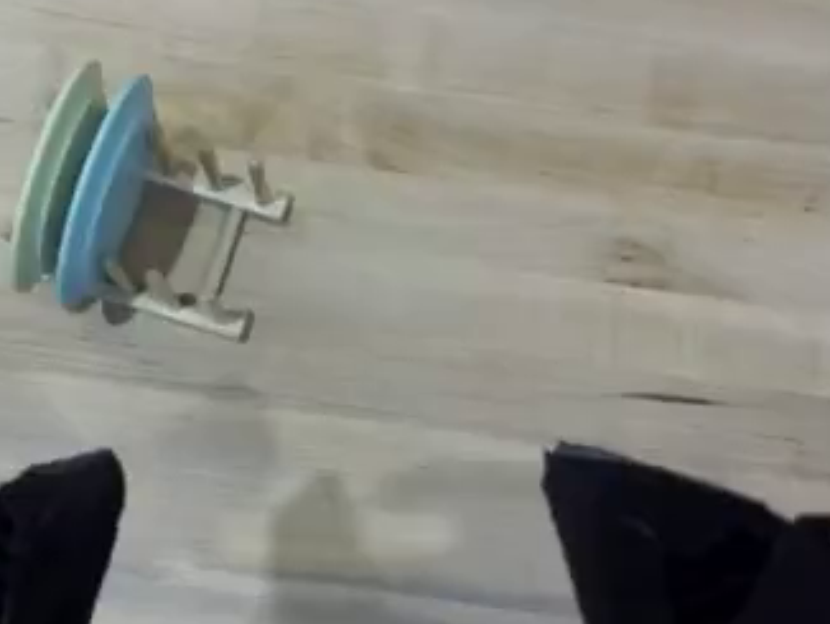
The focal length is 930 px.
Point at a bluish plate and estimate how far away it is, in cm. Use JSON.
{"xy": [103, 210], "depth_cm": 40.7}
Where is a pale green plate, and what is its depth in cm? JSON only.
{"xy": [75, 118], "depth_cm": 40.2}
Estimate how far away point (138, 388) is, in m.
0.50
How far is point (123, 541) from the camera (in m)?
0.49
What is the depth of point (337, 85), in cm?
51.5
